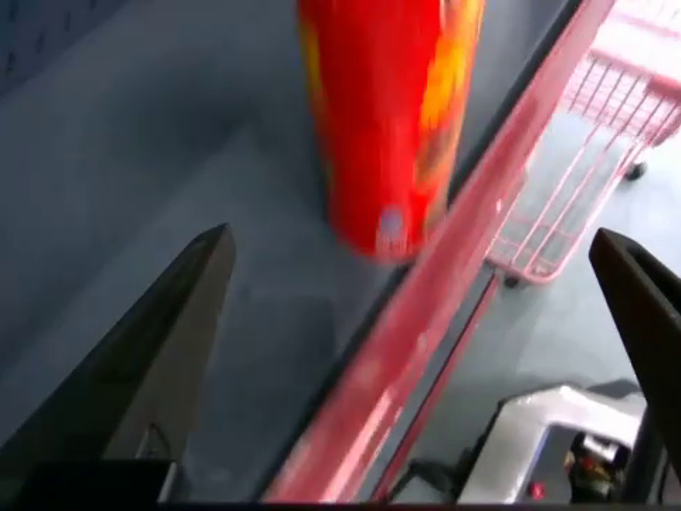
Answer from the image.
Estimate how far from the lens the surface at (161, 39) is. Use cm.
Answer:
34.4 cm
Estimate how far from the lens the surface at (53, 173) is. Use cm.
Answer:
29.7 cm
Estimate how far from the lens the surface at (424, 57) is. Use cm.
Answer:
15.3 cm
Estimate how far from the lens the surface at (210, 188) is. Use cm.
Answer:
28.0 cm
